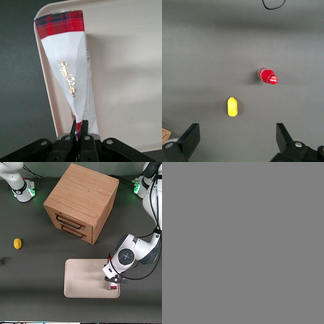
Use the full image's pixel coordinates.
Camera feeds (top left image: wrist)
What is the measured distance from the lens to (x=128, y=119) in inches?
9.33

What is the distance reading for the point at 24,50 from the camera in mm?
233

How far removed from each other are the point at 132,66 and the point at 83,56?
0.127m

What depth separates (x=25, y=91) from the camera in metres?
0.243

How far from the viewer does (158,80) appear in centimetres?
22.5

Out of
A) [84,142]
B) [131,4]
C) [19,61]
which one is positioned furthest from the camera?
[19,61]

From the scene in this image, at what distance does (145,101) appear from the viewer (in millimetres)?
231

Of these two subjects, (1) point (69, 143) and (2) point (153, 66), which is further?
(2) point (153, 66)

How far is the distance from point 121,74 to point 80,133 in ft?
0.440

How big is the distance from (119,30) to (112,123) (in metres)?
0.157

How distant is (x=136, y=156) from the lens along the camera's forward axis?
0.291 feet

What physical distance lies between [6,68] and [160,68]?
0.257m

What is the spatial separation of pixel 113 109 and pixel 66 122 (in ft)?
0.280

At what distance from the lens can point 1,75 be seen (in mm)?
241

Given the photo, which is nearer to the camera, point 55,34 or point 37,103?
point 55,34

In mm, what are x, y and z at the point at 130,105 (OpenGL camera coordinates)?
(86, -43, -233)

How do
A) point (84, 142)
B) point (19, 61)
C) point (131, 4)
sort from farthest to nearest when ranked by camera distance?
point (19, 61), point (131, 4), point (84, 142)

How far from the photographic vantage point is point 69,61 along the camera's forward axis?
0.127m

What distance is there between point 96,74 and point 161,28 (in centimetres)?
12.8

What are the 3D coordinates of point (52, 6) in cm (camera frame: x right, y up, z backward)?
(-4.4, 11.5, -21.6)

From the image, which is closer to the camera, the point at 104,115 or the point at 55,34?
the point at 55,34

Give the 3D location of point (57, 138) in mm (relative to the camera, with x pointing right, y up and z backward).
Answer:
(-20, -50, -120)

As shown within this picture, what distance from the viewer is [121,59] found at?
22.4 cm
